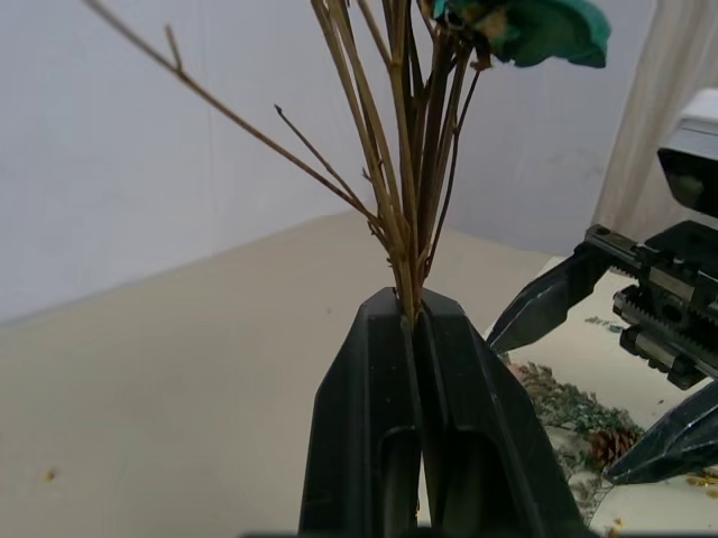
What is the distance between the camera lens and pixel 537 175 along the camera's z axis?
101.6 cm

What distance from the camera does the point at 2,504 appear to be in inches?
11.34

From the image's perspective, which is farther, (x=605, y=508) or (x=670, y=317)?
(x=605, y=508)

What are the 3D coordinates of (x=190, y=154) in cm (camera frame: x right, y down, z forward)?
(-22.6, -15.7, 58.5)

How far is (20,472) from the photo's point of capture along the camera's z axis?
0.310m

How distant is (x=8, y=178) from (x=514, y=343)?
501 millimetres

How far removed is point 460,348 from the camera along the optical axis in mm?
70

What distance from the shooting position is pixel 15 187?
1.449ft

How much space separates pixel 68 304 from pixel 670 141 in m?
0.582

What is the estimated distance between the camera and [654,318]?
0.184 m

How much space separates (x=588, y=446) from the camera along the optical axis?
336 millimetres

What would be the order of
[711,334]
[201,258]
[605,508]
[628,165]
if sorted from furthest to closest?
[628,165] → [201,258] → [605,508] → [711,334]

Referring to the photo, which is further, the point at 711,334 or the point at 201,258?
the point at 201,258

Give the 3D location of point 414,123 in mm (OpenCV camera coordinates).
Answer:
(10, -27, 80)

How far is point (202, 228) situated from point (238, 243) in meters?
0.073

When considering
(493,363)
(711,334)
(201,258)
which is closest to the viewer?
(493,363)

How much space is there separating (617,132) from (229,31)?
81.7cm

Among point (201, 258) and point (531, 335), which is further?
point (201, 258)

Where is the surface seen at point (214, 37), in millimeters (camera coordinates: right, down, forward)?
(-186, -301, 561)

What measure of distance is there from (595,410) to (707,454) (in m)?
0.264

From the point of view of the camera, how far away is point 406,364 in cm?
6.9

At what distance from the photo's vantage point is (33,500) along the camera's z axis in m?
0.292

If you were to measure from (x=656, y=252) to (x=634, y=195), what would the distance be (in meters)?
1.090
